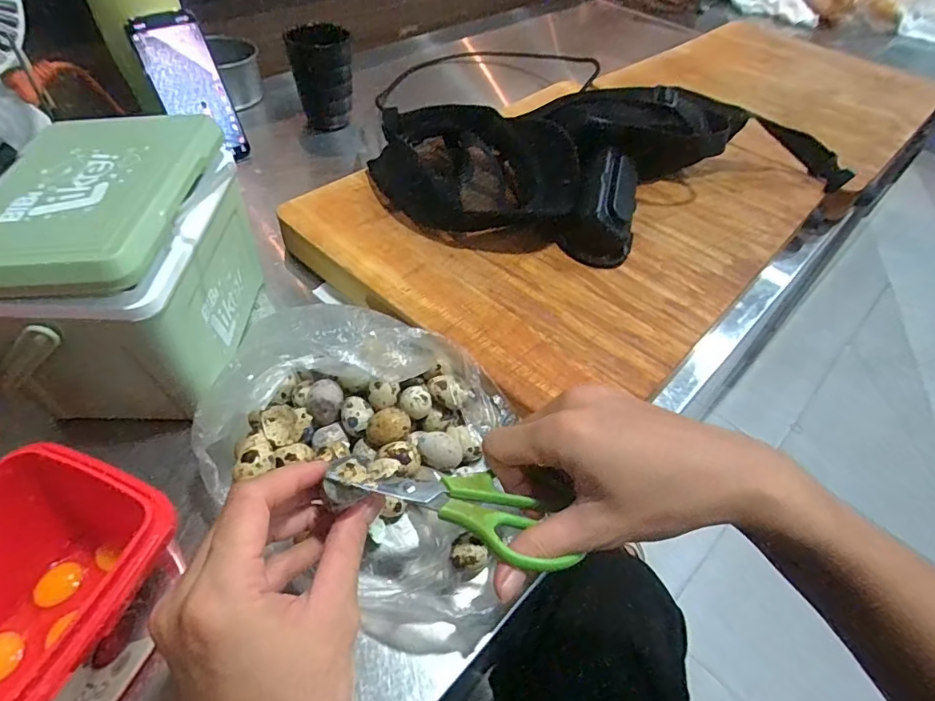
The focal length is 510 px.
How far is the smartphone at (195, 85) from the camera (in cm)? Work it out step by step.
Edge pixels: (164, 11), (235, 160)
Real span parallel to the image plane ≈ 18.3 cm
Span in pixels = √((235 - 164)² + (160 - 11)²) = 165 px
Distance from the camera = focal length × real span / span in pixels = 510 × 18.3 / 165 = 56.6 cm
